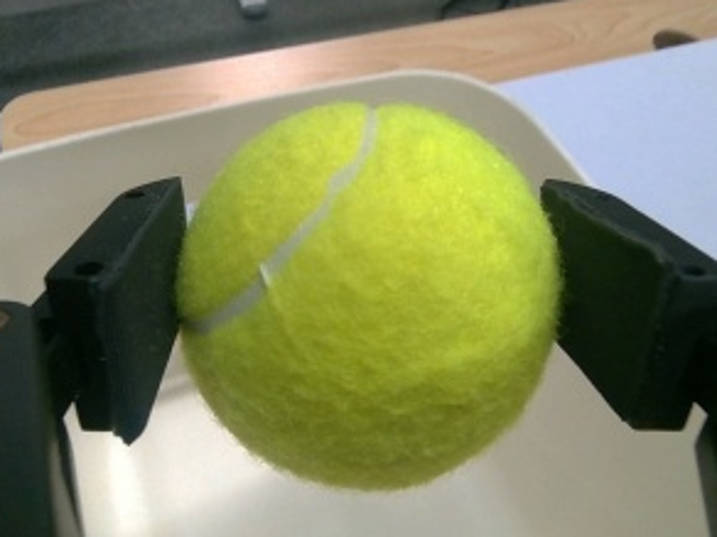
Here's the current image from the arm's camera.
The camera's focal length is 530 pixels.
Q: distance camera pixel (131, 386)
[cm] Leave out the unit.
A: 8.0
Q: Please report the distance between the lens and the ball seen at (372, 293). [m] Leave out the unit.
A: 0.078
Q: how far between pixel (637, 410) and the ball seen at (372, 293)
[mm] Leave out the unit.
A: 47
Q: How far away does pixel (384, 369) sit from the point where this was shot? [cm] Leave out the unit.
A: 7.9
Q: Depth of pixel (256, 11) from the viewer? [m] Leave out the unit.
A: 1.416
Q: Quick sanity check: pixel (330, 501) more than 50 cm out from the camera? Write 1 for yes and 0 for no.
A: 0
